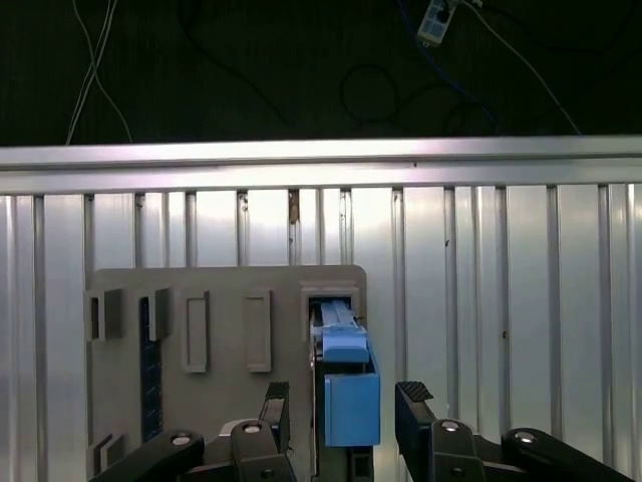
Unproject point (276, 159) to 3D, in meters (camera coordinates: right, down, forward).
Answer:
(-0.032, -0.066, 0.307)

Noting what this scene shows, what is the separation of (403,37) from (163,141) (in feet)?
2.485

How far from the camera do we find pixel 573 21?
1.138 meters

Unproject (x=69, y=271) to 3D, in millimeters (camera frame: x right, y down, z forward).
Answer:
(-194, 20, 308)

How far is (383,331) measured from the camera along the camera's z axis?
30.5 cm

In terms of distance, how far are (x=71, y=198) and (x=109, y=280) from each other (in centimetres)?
7.3

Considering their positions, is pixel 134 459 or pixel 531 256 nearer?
pixel 134 459

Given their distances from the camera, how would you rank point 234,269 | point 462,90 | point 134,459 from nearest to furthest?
point 134,459 < point 234,269 < point 462,90

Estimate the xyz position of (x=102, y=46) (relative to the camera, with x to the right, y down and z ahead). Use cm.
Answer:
(-63.4, -58.4, 115.8)

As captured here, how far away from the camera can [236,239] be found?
30.6 centimetres

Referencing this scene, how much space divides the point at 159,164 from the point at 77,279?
0.362ft

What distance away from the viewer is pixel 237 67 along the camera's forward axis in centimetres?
114.8

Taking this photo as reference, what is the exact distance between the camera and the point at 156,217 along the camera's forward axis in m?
0.308

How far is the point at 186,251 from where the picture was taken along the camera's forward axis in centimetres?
30.7

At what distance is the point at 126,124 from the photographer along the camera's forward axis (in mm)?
1157

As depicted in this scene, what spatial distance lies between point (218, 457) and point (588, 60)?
1.438 meters

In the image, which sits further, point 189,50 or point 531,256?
point 189,50

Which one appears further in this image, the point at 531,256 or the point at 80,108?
the point at 80,108

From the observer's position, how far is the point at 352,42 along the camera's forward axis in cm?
113.8

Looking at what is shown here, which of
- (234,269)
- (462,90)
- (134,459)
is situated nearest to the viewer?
(134,459)

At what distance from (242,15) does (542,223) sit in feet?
3.724

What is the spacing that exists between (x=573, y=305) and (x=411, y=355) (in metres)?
0.131

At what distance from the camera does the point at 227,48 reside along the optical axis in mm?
1149
